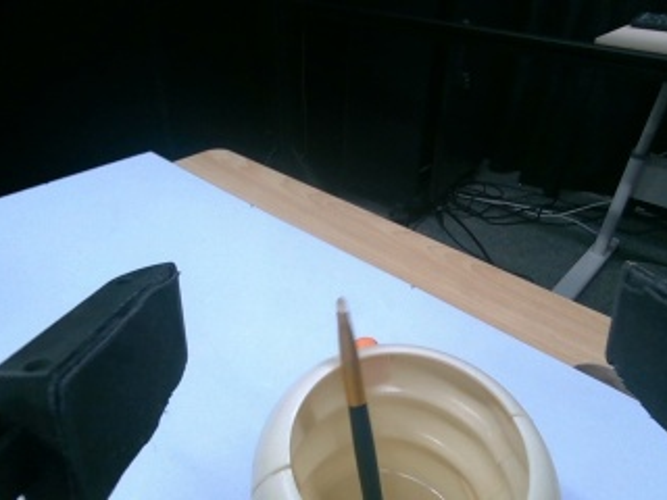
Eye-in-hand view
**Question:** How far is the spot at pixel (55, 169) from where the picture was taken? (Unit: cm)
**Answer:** Looks like 105.6 centimetres.

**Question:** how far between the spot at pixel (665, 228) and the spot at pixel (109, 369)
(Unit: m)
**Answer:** About 2.145 metres, straight-line.

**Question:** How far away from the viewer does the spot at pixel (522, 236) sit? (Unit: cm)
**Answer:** Roughly 169.1 centimetres from the viewpoint.

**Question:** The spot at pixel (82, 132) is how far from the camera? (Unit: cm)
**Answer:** About 106.9 centimetres from the camera.

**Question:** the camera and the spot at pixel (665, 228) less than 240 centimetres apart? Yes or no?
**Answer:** yes

